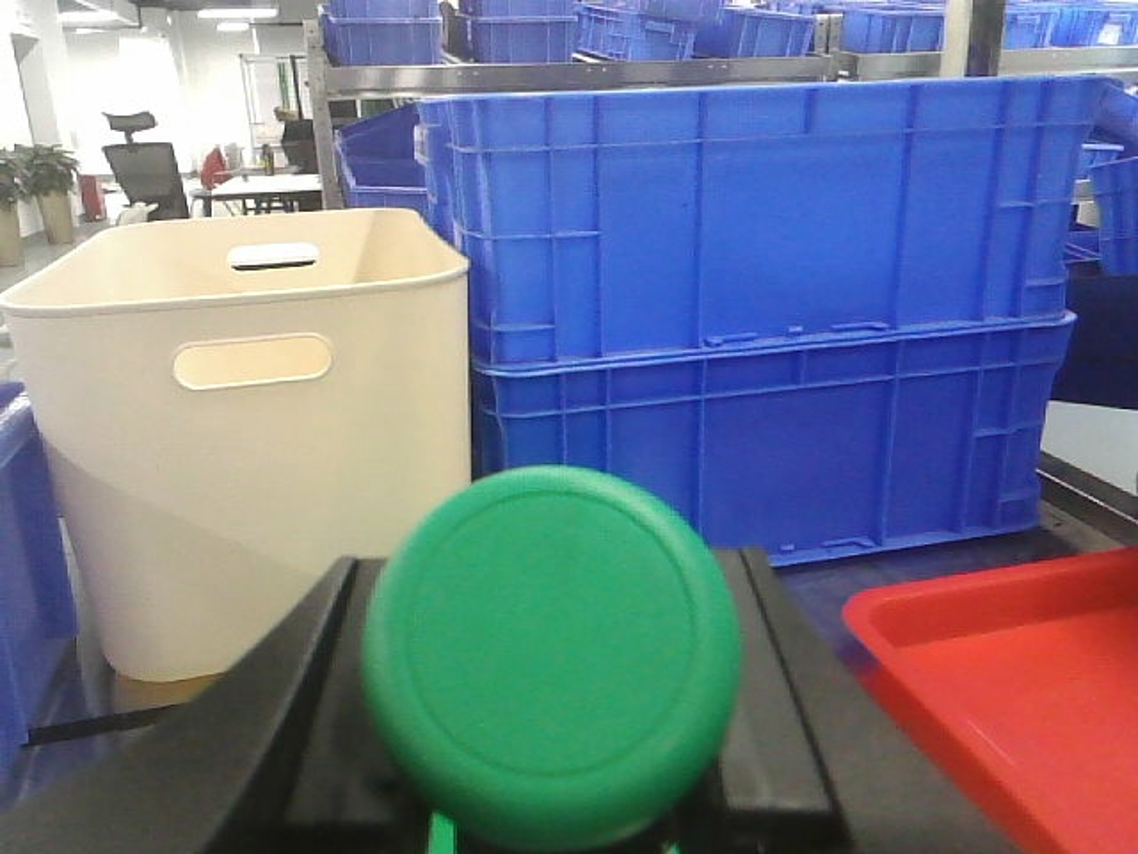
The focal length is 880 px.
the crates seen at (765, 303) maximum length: 40.2 cm
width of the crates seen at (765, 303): 15.3 cm
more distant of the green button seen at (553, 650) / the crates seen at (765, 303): the crates
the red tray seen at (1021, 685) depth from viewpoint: 48.8 cm
